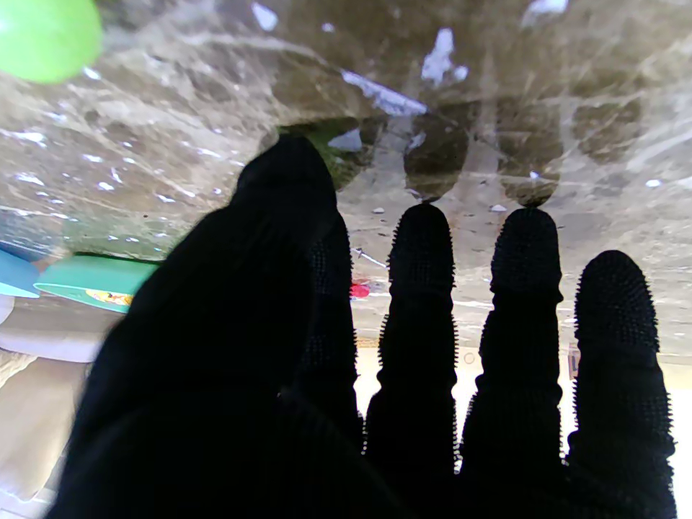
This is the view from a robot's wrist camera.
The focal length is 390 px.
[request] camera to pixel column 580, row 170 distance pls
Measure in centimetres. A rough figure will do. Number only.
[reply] 9
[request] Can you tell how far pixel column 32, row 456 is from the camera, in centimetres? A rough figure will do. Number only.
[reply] 65
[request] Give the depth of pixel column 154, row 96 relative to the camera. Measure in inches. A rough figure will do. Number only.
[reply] 4
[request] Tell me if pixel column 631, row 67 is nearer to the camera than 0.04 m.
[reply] no
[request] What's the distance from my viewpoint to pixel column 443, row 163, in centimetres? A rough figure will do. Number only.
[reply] 10
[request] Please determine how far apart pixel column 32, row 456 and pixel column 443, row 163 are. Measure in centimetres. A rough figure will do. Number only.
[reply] 81
